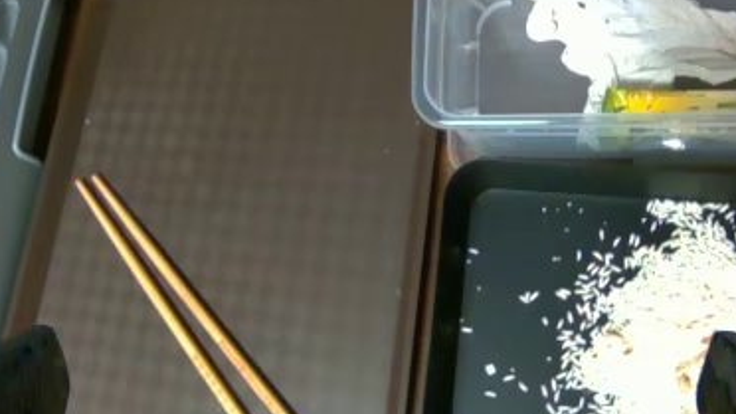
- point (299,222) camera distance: 43.3 centimetres.
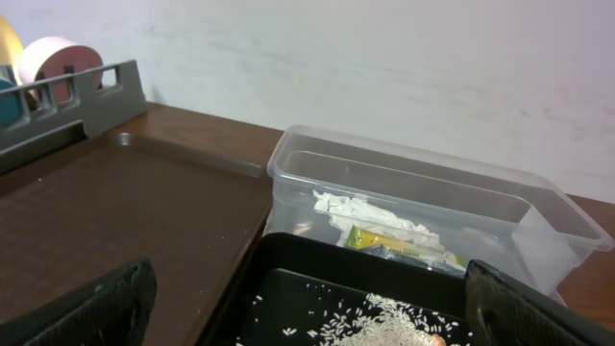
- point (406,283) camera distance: 29.8 centimetres.
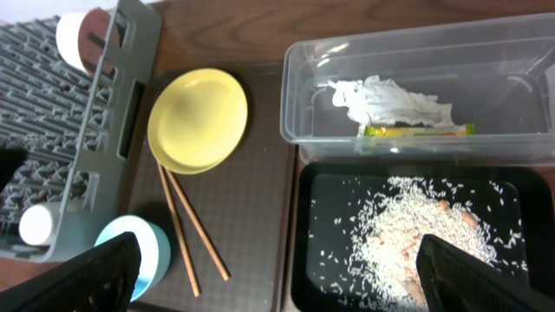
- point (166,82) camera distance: 52.3 centimetres.
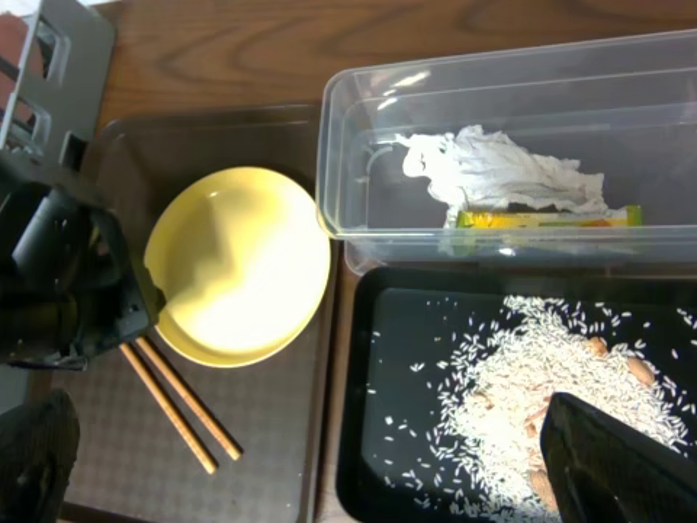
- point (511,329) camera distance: 37.9 centimetres.
